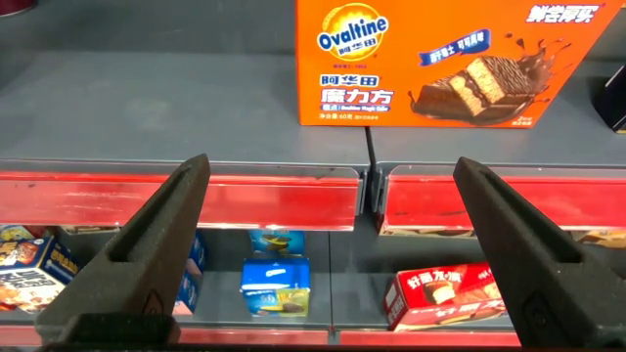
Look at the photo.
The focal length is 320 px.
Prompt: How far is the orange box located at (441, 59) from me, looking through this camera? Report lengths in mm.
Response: 196 millimetres

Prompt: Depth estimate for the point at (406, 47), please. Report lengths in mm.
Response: 191 millimetres

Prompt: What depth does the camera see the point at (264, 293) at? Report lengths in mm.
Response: 474 millimetres

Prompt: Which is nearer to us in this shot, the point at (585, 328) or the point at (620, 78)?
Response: The point at (585, 328)

